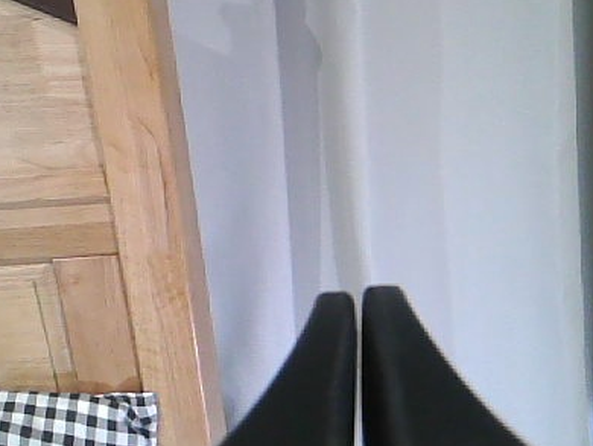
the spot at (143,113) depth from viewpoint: 26.4 inches
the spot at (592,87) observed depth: 32.6 inches
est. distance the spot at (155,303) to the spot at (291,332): 7.8 inches
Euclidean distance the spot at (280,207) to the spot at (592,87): 14.9 inches
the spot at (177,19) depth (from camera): 31.0 inches
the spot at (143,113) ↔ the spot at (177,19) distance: 6.5 inches
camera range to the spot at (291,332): 34.8 inches
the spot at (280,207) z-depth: 33.4 inches
